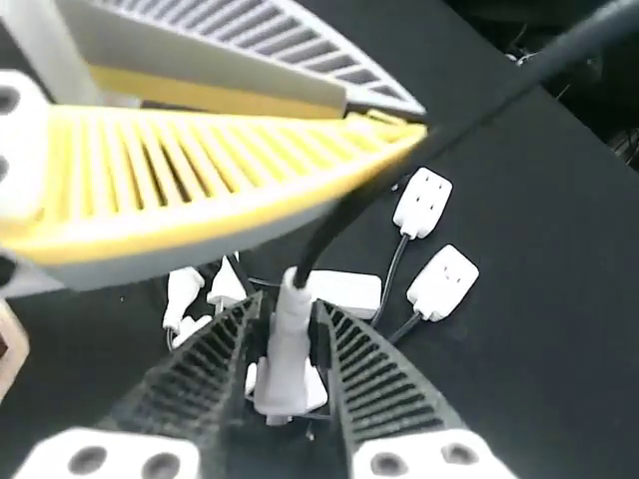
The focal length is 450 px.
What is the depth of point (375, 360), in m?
0.10
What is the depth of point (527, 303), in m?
0.33
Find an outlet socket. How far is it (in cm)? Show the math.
Pixel: (421, 203)
Edge pixels: (401, 195), (440, 215)
Size in pixels = sqrt((440 - 401)^2 + (215 - 195)^2) = 44 px
Actual size: about 3.2 cm
Distance = focal length * actual size / size in pixels = 450 * 3.2 / 44 = 32.7 cm
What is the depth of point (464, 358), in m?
0.30
